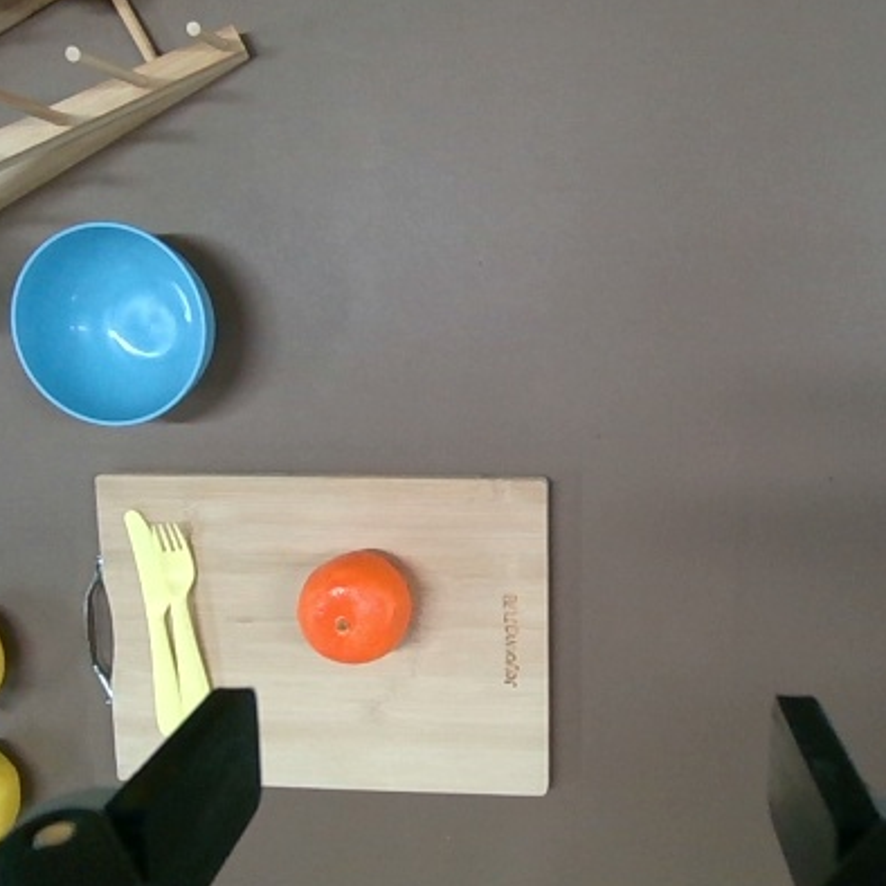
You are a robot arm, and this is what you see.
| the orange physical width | 74 mm. |
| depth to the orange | 573 mm. |
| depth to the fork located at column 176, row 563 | 632 mm. |
